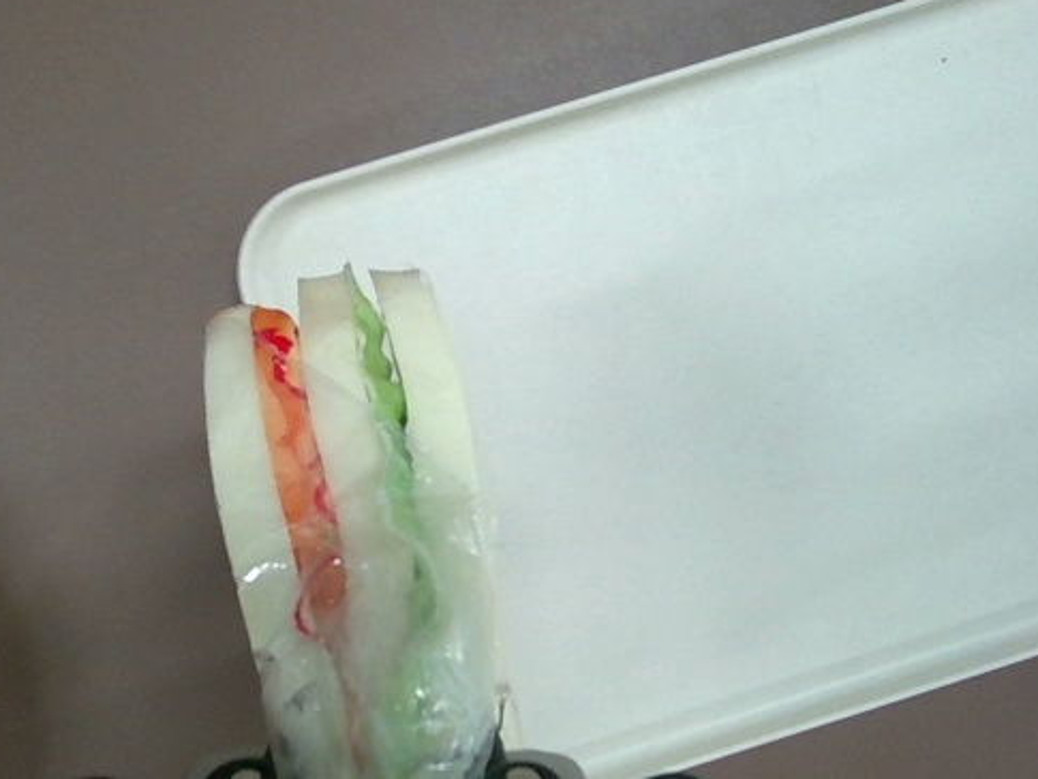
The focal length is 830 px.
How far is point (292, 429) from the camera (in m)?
0.16
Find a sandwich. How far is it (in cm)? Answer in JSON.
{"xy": [352, 568], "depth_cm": 14.3}
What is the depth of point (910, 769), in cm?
35.7
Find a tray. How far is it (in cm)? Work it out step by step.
Location: (775, 352)
Edge pixels: (676, 74), (869, 709)
Size in the image = √((869 − 676)² + (709 − 74)²) = 664 px
Real size ≈ 27.1 cm
Depth = focal length × real size ÷ size in the image = 830 × 27.1 ÷ 664 = 33.9 cm
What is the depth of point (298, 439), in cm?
15.7
